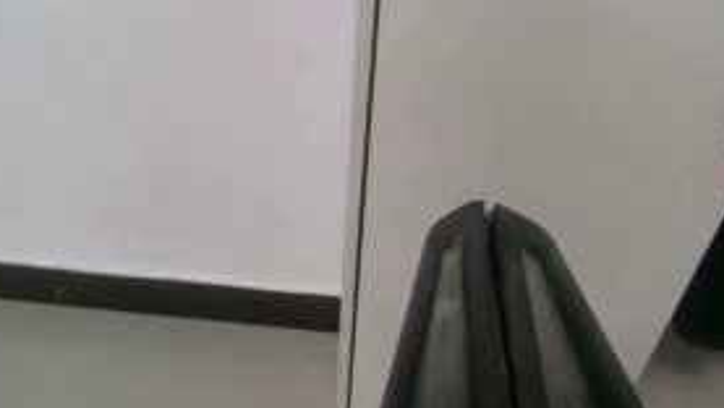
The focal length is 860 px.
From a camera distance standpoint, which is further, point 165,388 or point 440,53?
point 165,388

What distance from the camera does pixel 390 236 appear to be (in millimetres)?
505

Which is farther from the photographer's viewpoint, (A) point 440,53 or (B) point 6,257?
(B) point 6,257

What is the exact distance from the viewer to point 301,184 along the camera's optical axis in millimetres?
817

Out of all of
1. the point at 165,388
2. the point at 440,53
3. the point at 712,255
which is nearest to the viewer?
the point at 440,53

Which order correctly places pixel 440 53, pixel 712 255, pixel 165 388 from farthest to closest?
pixel 165 388 > pixel 712 255 > pixel 440 53

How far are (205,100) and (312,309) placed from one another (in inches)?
11.09

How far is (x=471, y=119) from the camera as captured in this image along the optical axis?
0.44 meters

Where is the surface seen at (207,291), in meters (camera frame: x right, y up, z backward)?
(-0.164, -0.094, -0.930)

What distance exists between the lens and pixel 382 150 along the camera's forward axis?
45.7 cm

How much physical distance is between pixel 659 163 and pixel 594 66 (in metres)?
0.08

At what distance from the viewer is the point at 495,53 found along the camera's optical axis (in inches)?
16.11

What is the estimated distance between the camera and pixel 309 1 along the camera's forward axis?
2.236 feet

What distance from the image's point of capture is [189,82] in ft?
2.45

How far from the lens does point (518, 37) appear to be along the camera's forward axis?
1.320 ft

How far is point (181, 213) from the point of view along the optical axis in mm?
856

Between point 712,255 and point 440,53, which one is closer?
point 440,53

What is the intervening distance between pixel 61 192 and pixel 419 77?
0.54 metres

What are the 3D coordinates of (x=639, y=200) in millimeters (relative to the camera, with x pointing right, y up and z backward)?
(154, 2, -470)

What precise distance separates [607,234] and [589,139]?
74 millimetres

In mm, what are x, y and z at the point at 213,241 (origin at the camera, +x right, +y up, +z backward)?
(-149, -39, -884)

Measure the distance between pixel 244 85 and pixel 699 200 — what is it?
407mm

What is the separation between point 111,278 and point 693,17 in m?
0.70
